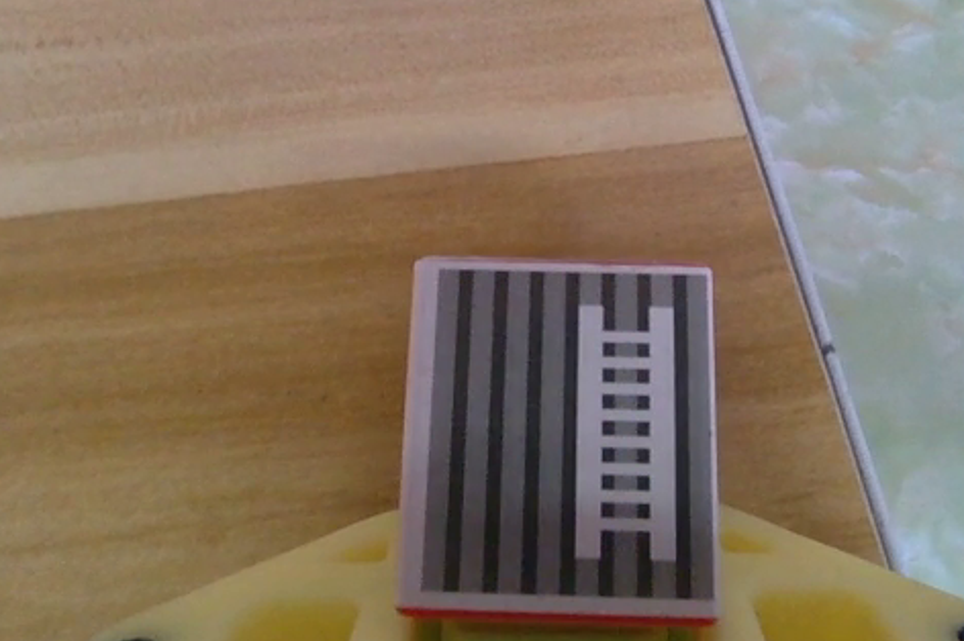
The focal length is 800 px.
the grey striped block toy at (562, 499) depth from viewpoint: 7 cm
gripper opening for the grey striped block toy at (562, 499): 3 cm
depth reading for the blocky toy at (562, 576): 6 cm
